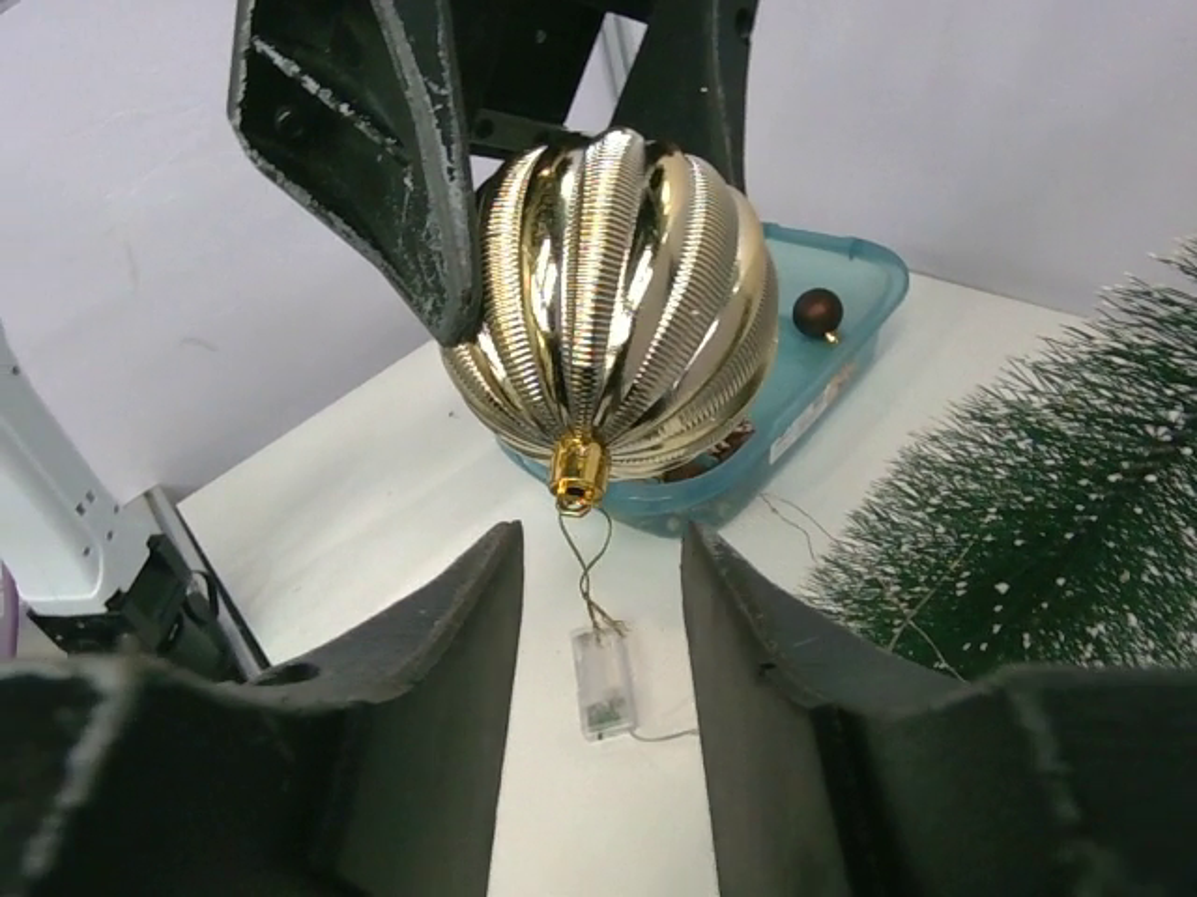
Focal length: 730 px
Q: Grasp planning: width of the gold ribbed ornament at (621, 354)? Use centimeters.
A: 6.8
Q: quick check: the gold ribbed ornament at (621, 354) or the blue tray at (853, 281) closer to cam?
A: gold ribbed ornament
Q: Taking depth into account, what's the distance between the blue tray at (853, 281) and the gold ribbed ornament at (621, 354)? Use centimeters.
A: 62.2
